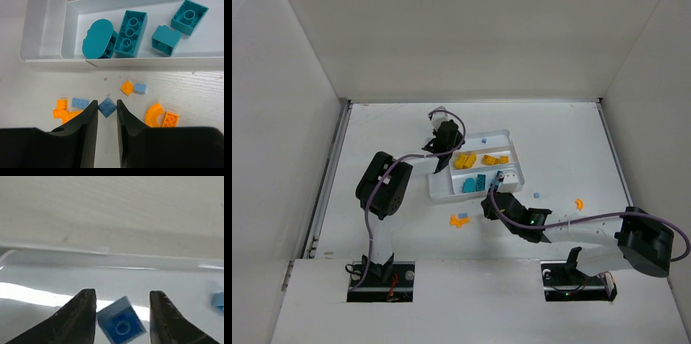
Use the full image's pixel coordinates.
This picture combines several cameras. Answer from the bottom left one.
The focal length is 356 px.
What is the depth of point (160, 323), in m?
0.104
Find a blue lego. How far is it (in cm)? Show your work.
Pixel: (122, 322)
Edges: (109, 305), (130, 341)
Span in the image = sqrt((130 - 109)**2 + (341 - 305)**2) = 42 px
True span ~ 1.8 cm
Depth = focal length * true span / span in the image = 356 * 1.8 / 42 = 15.3 cm
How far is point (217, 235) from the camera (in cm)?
26.6
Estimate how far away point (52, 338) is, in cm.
9.2
